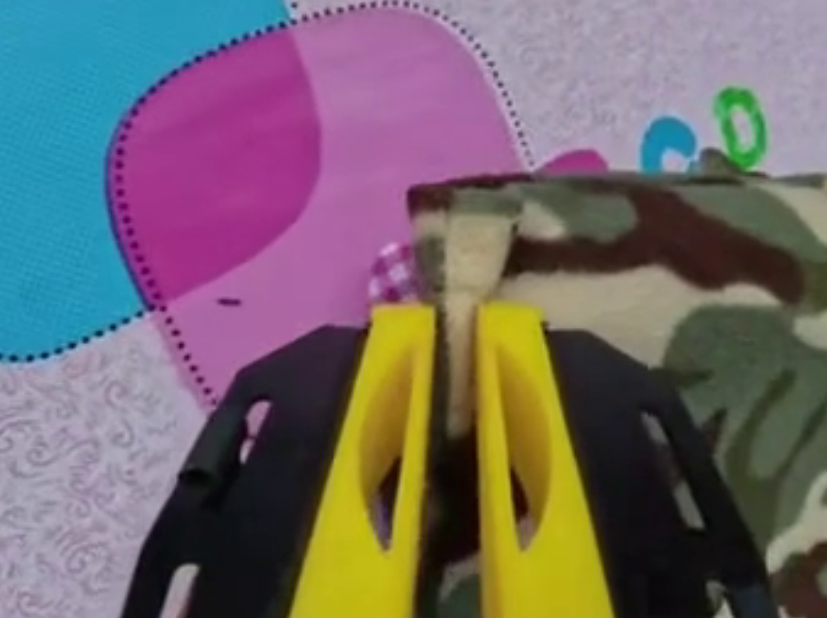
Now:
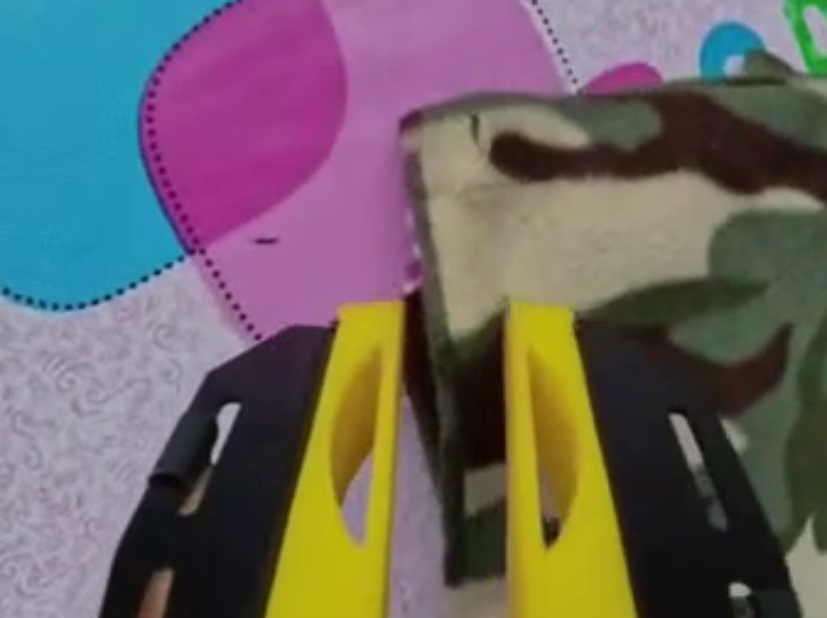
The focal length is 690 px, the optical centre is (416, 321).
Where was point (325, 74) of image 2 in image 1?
[300, 136]
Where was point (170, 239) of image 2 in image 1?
[129, 292]
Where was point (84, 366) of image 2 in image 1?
[27, 424]
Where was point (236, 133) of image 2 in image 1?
[206, 188]
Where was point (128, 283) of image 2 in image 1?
[81, 336]
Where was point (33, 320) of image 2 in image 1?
out of view
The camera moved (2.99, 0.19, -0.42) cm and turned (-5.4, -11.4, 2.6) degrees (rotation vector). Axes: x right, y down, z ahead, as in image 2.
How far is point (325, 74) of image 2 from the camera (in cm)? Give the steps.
In image 1: (300, 136)
Lens distortion: too large to triangulate
Depth ≈ 20.4 cm
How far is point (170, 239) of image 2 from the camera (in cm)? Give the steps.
In image 1: (129, 292)
Lens distortion: too large to triangulate
Depth ≈ 19.6 cm
